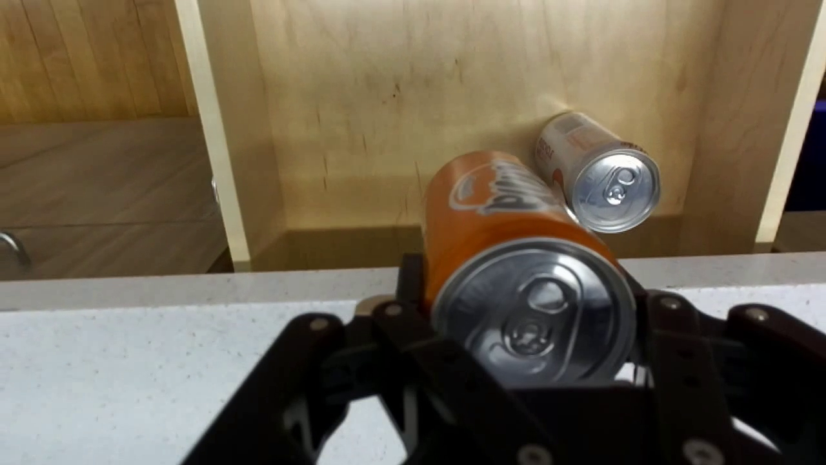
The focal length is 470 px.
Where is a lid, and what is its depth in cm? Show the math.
Location: (615, 196)
Edges: (572, 193), (659, 189)
Apparent size = √((659 - 572)² + (193 - 189)²) = 87 px
True size ≈ 5.3 cm
Depth = focal length × true size / apparent size = 470 × 5.3 / 87 = 28.6 cm
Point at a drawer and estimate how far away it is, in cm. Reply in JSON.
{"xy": [353, 91], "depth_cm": 36.7}
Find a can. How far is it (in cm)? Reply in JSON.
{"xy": [603, 170], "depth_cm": 28.2}
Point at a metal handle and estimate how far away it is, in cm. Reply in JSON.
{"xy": [7, 236], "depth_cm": 37.9}
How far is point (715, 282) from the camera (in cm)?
26.3
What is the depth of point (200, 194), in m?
0.528
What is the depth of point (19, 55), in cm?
102.0
